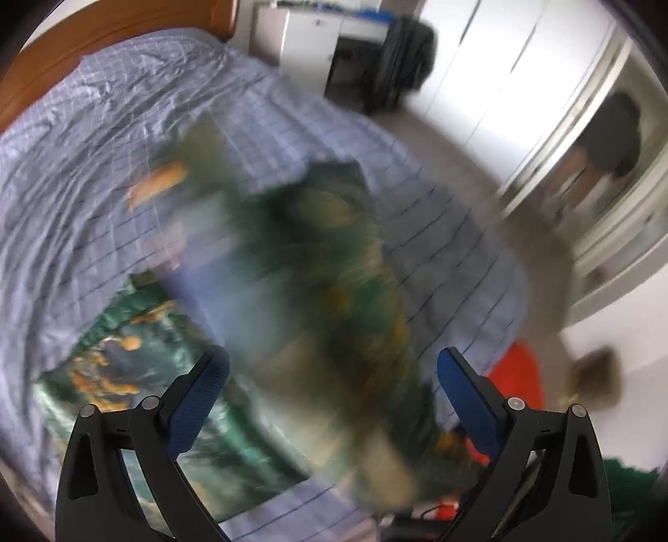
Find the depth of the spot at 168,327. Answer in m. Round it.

~0.24 meters

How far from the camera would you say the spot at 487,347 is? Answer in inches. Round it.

~14 inches

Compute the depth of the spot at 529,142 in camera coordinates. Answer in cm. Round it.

~117 centimeters

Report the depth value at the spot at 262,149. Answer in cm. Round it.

~48 centimeters

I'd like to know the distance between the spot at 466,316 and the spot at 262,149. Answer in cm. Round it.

~51 centimeters

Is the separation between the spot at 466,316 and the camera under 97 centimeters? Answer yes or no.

yes

